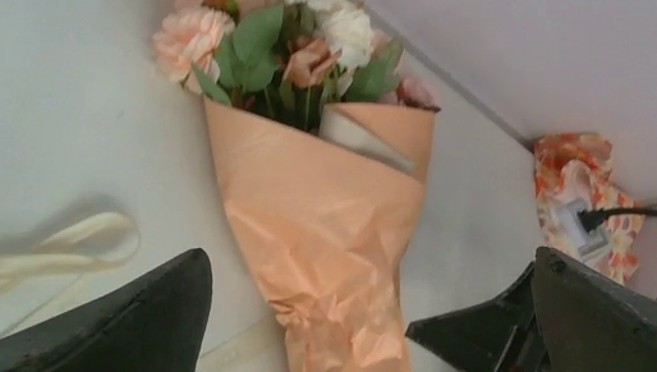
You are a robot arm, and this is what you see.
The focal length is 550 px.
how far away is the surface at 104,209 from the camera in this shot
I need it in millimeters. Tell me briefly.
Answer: The depth of the surface at 104,209 is 400 millimeters.
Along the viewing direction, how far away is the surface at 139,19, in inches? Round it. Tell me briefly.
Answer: The distance from the camera to the surface at 139,19 is 18 inches.
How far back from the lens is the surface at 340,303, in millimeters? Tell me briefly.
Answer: The distance from the camera to the surface at 340,303 is 450 millimeters.
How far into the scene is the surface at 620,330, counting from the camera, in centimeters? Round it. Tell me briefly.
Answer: The surface at 620,330 lies at roughly 9 centimeters from the camera.
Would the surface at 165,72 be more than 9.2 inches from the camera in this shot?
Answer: Yes
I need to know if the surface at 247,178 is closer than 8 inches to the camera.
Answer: No
